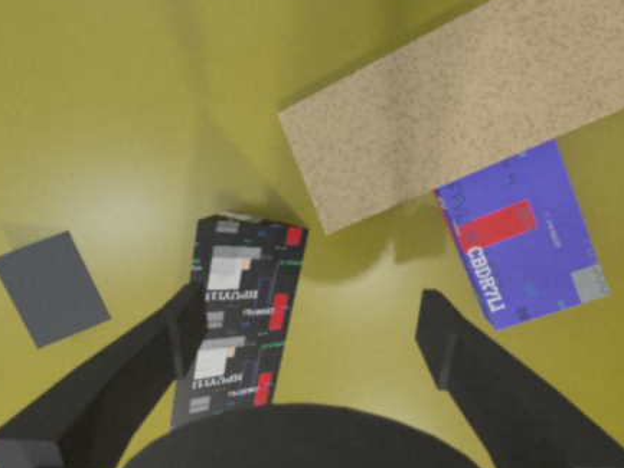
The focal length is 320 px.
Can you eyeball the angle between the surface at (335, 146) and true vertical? About 73°.
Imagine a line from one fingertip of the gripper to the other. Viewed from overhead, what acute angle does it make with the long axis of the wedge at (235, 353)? About 80°.
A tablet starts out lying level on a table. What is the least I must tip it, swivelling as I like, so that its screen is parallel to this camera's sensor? About 13°.
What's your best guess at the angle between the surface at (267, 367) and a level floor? About 37°.
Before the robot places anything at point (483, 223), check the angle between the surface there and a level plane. About 0°.
